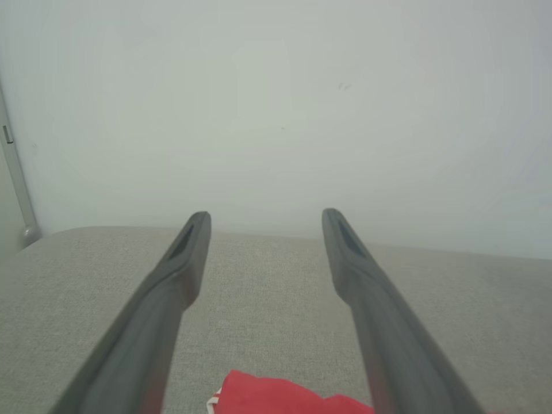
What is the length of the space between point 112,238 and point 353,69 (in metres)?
0.52

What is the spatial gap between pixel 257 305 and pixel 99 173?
1.639 ft

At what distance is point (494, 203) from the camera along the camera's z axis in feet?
2.12

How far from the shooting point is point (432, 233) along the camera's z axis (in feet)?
2.22

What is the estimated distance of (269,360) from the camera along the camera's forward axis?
268mm

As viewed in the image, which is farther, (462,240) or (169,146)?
(462,240)

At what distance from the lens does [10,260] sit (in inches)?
15.67

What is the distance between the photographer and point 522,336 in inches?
12.52

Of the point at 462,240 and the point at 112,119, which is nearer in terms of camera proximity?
the point at 112,119

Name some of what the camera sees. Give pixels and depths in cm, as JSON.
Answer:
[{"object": "garment", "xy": [269, 397], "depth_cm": 22.8}]

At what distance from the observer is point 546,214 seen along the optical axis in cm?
65.8

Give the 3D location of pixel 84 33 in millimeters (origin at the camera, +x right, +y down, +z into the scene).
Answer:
(-348, -316, 495)

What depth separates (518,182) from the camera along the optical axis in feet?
2.04

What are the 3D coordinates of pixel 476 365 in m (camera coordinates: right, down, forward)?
(0.203, 0.160, 0.279)

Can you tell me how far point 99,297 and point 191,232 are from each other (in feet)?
1.00

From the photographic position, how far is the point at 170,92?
54.3cm

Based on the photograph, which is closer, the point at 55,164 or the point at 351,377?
the point at 351,377
